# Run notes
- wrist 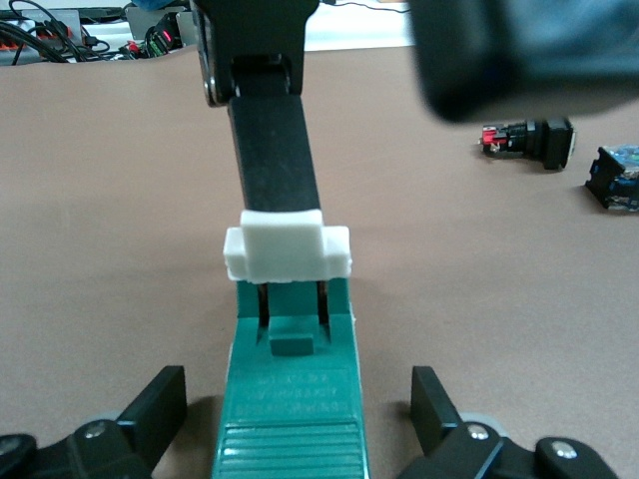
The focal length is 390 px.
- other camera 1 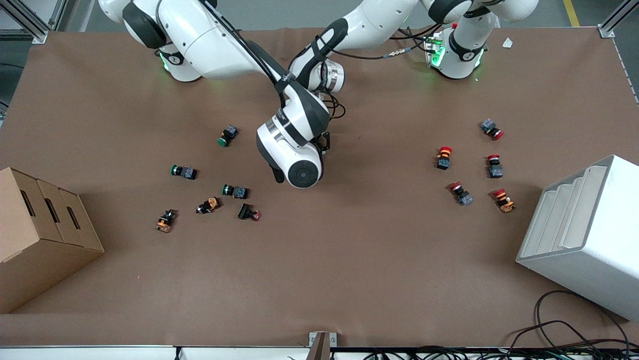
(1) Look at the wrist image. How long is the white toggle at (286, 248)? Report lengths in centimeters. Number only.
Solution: 4.1
